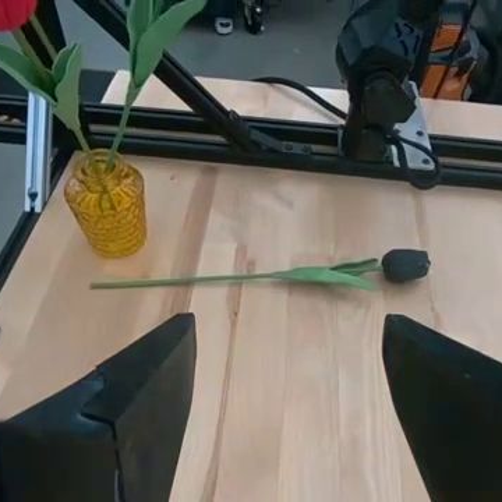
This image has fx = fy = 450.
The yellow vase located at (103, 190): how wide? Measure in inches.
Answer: approximately 2.7 inches
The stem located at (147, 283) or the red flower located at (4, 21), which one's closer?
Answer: the red flower
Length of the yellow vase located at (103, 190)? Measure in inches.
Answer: approximately 4.2 inches
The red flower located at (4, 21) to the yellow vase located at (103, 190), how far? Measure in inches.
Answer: approximately 8.6 inches
